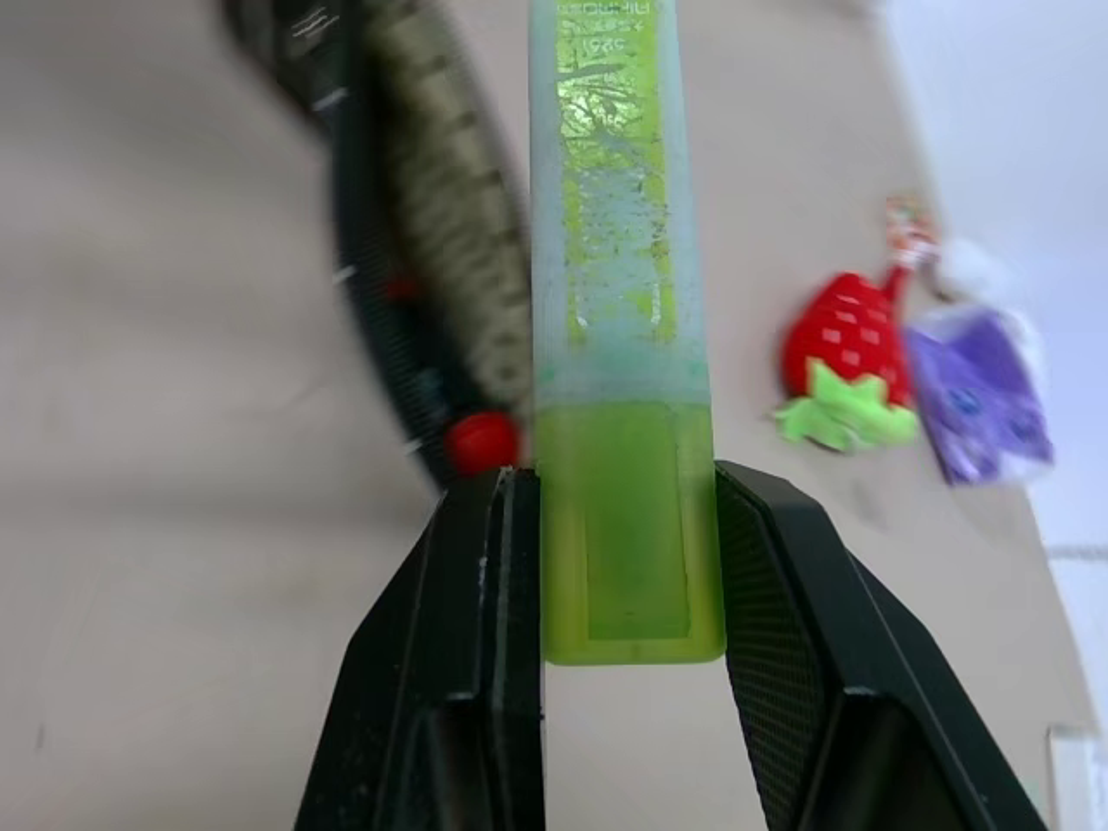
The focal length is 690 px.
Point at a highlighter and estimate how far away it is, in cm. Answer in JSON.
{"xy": [615, 312], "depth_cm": 9.6}
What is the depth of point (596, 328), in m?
0.095
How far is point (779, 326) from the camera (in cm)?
40.9
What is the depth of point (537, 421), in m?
0.094
